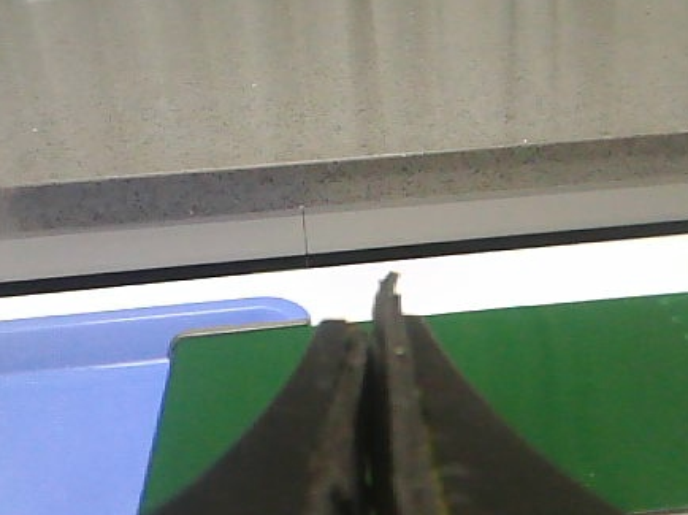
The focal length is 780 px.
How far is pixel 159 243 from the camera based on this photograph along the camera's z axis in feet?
2.023

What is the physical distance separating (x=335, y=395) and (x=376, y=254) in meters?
0.542

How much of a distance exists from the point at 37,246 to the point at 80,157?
0.075 metres

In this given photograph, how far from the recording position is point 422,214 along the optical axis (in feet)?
2.014

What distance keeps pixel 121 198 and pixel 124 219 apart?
1.8 cm

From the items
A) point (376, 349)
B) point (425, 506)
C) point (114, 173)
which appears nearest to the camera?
point (425, 506)

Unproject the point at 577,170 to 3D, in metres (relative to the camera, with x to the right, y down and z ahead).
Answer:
(0.182, -0.068, 0.598)

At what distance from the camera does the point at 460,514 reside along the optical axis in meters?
0.068

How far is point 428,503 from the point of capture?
0.072 m

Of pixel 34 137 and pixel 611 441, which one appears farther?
pixel 34 137

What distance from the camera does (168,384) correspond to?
0.416 m

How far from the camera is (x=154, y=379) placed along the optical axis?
521 millimetres

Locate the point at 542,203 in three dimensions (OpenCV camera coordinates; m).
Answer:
(0.159, -0.043, 0.613)

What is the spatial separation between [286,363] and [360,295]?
0.177m

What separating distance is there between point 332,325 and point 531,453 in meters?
0.041

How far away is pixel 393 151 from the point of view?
1.935ft

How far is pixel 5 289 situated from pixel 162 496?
1.150 ft

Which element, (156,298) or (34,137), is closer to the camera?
(156,298)

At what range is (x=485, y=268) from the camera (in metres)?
0.612

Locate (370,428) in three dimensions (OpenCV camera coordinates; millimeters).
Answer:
(4, 23, 107)

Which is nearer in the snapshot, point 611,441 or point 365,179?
point 611,441

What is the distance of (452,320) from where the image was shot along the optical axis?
446 mm

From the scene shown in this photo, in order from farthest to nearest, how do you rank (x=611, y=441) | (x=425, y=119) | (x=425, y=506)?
(x=425, y=119) > (x=611, y=441) > (x=425, y=506)
